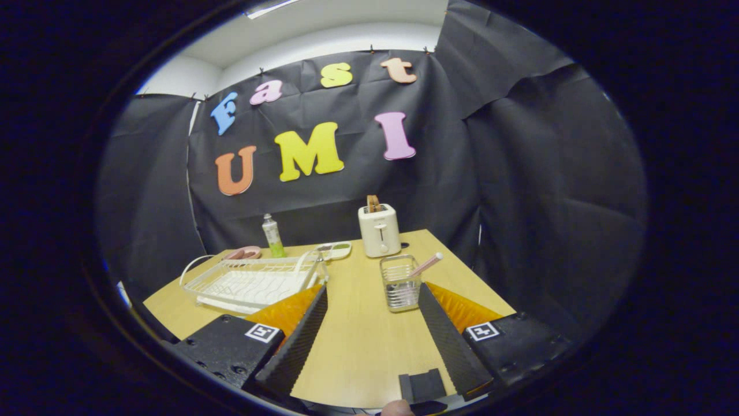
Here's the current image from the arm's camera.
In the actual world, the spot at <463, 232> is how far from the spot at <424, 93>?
approximately 89.3 centimeters
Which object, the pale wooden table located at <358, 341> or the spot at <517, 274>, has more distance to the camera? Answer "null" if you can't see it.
the spot at <517, 274>
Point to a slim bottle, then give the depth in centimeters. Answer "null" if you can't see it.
<272, 235>, 66.2 centimeters
